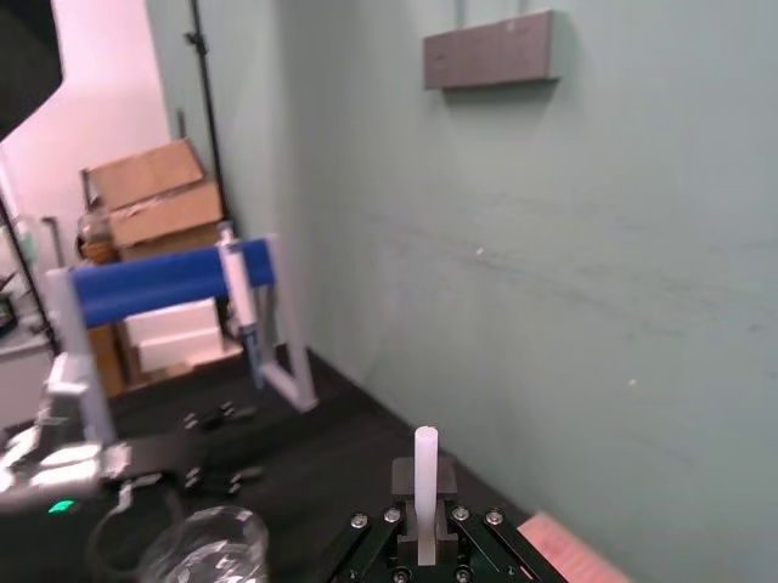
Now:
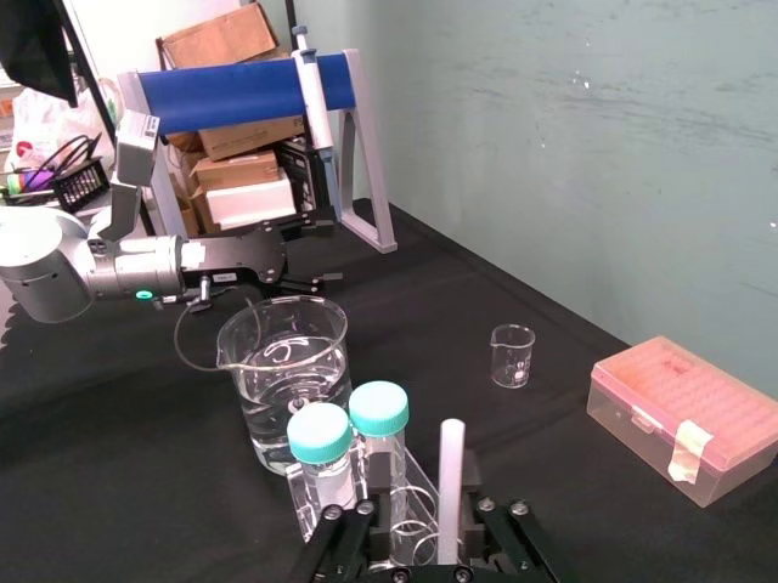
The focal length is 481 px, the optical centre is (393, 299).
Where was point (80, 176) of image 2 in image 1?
out of view
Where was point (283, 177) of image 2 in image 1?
[207, 301]
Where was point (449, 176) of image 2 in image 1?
[367, 310]
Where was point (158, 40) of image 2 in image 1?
[84, 171]
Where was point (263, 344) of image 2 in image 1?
[181, 560]
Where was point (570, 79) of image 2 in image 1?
[467, 245]
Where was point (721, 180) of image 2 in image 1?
[590, 342]
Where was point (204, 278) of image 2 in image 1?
[126, 483]
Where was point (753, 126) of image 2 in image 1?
[607, 304]
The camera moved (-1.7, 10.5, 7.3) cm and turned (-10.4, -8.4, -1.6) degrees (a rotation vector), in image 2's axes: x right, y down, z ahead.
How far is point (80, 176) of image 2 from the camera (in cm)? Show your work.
Same point in image 1: out of view, so can't triangulate
Depth by eye ≈ 123.1 cm
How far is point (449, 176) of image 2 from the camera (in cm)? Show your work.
Same point in image 1: (367, 310)
Lens distortion: small
Without the rotation = (367, 310) rotated by (10.4, 8.4, 1.6) degrees = (439, 222)
Shift in y = 222 - 176 = 46 px
Pixels from centre = 222 - 299 = -77 px
Depth = (focal length * move down - pixels from centre * move ahead) / shift = (481 * 10.5 - (-77) * 7.3) / 46 = (5050.5 - (-562.1)) / 46 = 5612.6 / 46 = 122.0 cm
